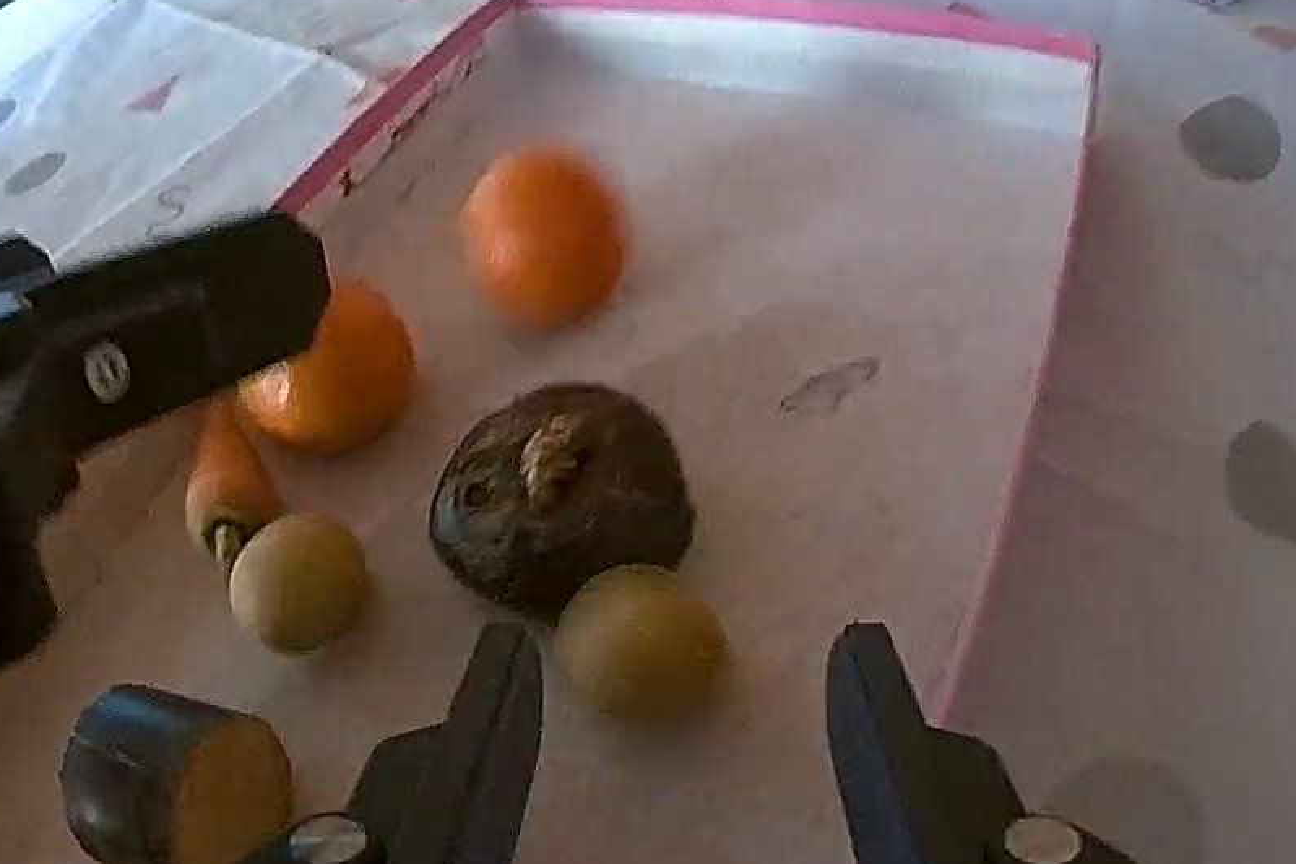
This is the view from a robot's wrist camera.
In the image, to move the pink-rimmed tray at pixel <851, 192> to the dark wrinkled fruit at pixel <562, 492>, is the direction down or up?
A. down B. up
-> A
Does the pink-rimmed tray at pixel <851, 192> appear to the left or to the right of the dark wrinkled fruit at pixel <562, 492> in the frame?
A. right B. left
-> A
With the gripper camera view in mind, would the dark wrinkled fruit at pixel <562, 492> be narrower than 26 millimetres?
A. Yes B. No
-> B
